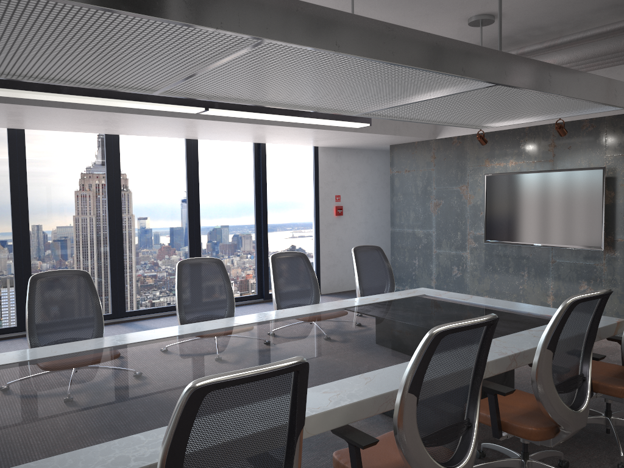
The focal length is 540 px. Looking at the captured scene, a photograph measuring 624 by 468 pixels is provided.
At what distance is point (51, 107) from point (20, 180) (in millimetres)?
2026

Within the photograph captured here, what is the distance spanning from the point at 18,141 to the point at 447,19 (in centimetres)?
521

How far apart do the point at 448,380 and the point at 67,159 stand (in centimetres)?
625

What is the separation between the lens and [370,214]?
1001 centimetres

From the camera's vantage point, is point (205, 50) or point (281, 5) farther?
point (205, 50)

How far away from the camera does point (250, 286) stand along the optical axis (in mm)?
8676

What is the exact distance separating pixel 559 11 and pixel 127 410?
502 centimetres

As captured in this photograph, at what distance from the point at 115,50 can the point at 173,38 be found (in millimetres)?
356

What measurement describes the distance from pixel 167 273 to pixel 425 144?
4.38 meters

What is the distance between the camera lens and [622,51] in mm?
4420

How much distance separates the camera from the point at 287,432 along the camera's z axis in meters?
1.74

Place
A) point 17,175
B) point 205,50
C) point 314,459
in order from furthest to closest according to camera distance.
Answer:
point 17,175 > point 314,459 > point 205,50

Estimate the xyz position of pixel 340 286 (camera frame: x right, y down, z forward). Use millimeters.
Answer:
(507, 942, 9660)

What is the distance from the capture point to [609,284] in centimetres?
628

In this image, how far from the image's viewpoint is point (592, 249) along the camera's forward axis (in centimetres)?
629

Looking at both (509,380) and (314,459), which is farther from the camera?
(509,380)

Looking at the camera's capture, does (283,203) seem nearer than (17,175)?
No

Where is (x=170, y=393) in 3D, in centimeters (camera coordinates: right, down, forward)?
(-65, 73, 248)

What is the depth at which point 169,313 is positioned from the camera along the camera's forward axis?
25.7ft

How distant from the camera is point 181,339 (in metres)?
3.45

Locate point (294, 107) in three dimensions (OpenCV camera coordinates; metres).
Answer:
(-0.13, -0.93, 3.96)

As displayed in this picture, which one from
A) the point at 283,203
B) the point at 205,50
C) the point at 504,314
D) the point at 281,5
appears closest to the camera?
the point at 281,5

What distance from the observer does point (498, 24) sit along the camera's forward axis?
321 centimetres
